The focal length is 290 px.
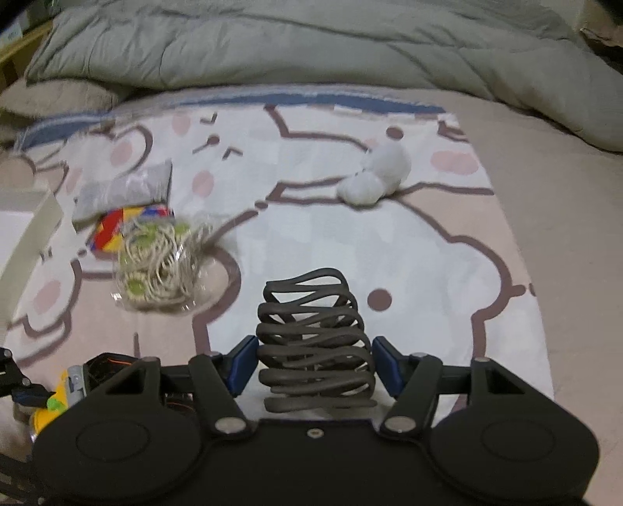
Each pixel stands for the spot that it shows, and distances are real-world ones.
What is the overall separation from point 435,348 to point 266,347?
14.1 cm

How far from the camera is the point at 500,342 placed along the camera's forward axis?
0.676 ft

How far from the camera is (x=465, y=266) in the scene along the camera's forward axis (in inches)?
9.75

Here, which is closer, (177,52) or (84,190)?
(84,190)

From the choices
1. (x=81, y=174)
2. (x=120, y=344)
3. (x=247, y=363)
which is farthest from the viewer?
(x=81, y=174)

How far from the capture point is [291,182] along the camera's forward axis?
30.5 cm

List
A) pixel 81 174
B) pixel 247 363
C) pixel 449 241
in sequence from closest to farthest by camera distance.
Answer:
pixel 247 363, pixel 449 241, pixel 81 174

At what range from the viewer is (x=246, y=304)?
0.23m

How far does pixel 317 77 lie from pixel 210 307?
1.552ft

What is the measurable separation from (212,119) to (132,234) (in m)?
0.22

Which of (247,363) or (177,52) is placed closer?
(247,363)

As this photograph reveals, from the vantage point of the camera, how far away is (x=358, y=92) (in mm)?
437

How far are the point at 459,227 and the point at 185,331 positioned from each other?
0.28m

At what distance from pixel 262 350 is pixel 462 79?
64.8cm

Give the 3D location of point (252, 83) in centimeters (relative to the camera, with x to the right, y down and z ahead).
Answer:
(-12.9, -36.8, 47.4)

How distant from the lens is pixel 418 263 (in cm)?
25.1

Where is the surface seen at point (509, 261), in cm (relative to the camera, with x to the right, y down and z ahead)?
(19.0, -1.0, 24.3)

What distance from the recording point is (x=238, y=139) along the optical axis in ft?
1.10

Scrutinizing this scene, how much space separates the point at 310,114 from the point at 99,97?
52.4cm

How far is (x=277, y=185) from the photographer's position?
0.992ft

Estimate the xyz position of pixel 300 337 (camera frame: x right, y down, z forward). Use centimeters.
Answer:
(-0.8, 3.2, 13.6)

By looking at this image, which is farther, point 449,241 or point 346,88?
point 346,88

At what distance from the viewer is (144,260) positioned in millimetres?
209
